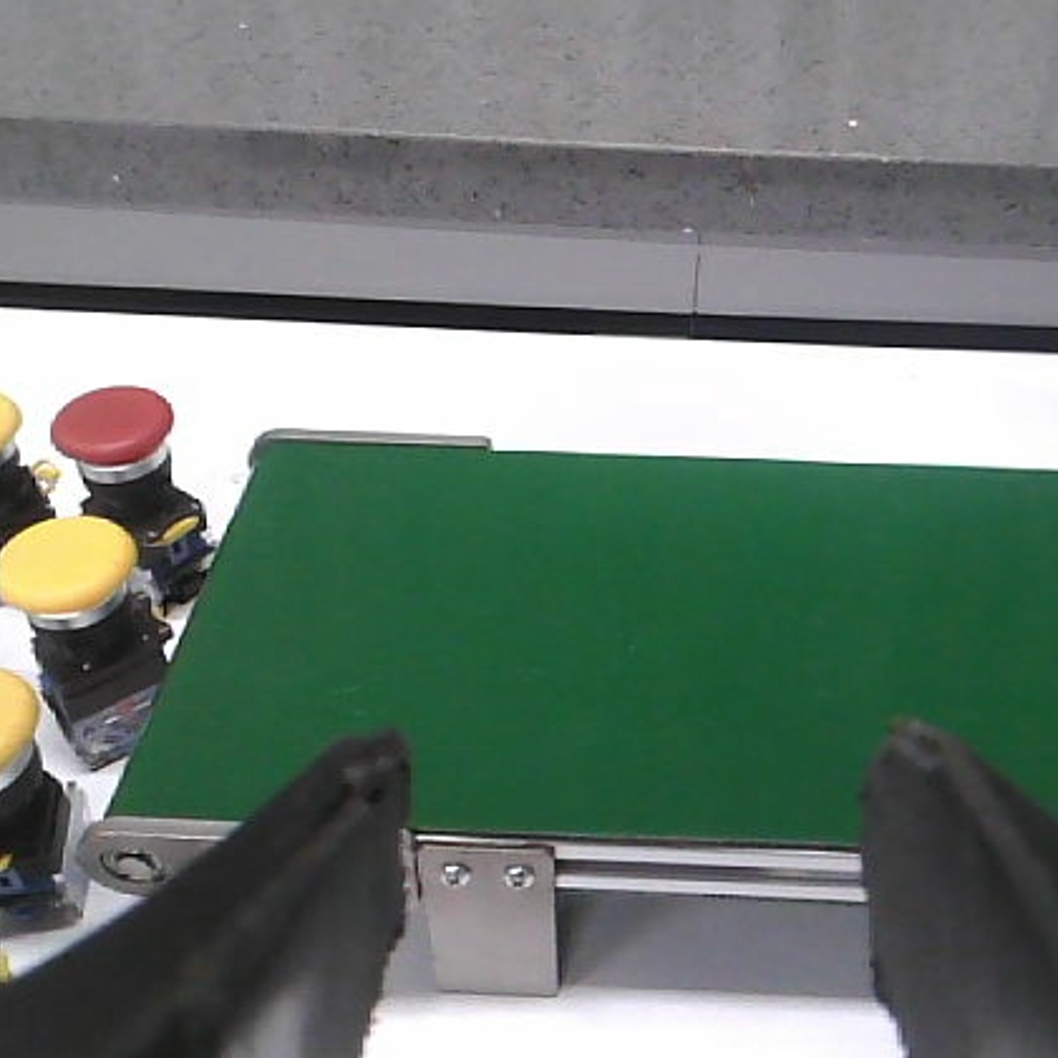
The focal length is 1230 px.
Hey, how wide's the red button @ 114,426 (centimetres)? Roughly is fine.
4 cm
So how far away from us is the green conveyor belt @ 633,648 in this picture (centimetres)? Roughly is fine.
34 cm
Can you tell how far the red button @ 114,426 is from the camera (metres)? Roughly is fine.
0.40 m
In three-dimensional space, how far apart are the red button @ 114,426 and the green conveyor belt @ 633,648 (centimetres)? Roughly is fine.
19 cm
